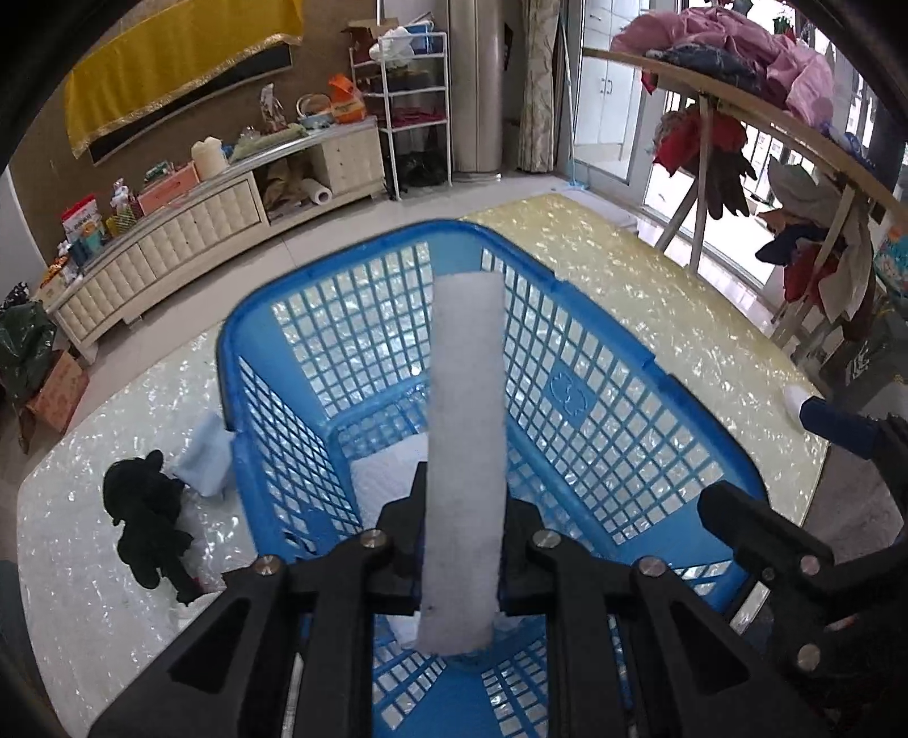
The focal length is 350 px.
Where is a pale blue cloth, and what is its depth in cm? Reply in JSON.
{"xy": [207, 459], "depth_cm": 23.1}
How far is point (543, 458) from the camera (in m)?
0.252
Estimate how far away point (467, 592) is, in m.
0.067
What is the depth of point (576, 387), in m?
0.199
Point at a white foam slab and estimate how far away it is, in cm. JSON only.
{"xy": [466, 453], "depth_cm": 7.3}
